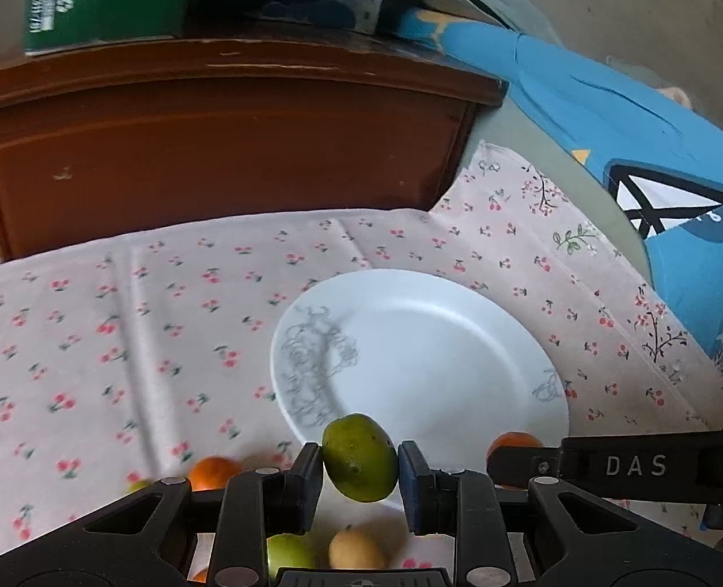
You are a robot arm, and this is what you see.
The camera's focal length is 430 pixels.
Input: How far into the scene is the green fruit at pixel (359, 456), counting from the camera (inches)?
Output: 5.2 inches.
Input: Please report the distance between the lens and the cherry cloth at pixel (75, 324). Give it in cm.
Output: 25.3 centimeters.
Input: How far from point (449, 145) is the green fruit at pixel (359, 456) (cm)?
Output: 37.9 centimeters.
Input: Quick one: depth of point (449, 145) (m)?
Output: 0.433 meters.
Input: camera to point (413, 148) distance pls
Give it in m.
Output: 0.416 meters.
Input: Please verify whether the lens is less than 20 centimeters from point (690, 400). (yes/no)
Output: No.
